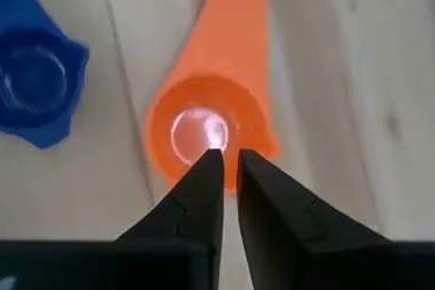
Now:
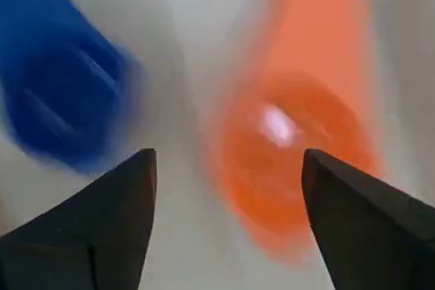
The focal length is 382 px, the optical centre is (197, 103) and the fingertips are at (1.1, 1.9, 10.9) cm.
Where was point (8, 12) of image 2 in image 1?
out of view
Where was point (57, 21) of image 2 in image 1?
[25, 20]
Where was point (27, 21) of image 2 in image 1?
out of view
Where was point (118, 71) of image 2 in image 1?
[72, 62]
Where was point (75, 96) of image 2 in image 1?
[34, 82]
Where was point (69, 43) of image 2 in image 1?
[32, 40]
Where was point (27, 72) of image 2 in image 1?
out of view
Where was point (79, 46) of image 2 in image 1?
[41, 42]
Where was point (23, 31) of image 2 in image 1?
out of view
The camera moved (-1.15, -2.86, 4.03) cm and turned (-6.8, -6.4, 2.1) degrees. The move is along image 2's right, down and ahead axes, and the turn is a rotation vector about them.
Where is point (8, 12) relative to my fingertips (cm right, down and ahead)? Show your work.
Match in image 1: out of view, so can't triangulate
Depth ≈ 14.6 cm
Right of the camera = (x - centre x) × depth / focal length = (8 - 197) × 14.6 / 382 = -7.2 cm
Down from the camera = (y - centre y) × depth / focal length = (12 - 103) × 14.6 / 382 = -3.5 cm
From the fingertips = (right, down, depth) - fingertips = (-7.2, -3.5, 14.6) - (1.1, 1.9, 10.9) = (-8.3, -5.4, 3.7) cm
Between the fingers? no
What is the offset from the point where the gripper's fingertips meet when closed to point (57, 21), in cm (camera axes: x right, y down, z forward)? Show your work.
Match in image 1: (25, 20)
Lens distortion: small
With the camera's turn undone = (25, 20) rotated by (6.8, 6.4, -2.1) degrees = (66, -19)
Parallax in y = -19 - 21 = -40 px
Pixels from centre = -19 - 103 = -122 px
Depth = (focal length × move down - pixels from centre × move ahead) / parallax = (382 × (-2.86) - (-122) × 4.03) / (-40) = (-1092.52 - (-491.66)) / (-40) = -600.86 / (-40) = 15.0 cm
Right of the camera = (x - centre x) × depth / focal length = (57 - 197) × 15.0 / 382 = -5.5 cm
Down from the camera = (y - centre y) × depth / focal length = (21 - 103) × 15.0 / 382 = -3.2 cm
From the fingertips = (right, down, depth) - fingertips = (-5.5, -3.2, 15.0) - (1.1, 1.9, 10.9) = (-6.6, -5.1, 4.1) cm
Between the fingers? no
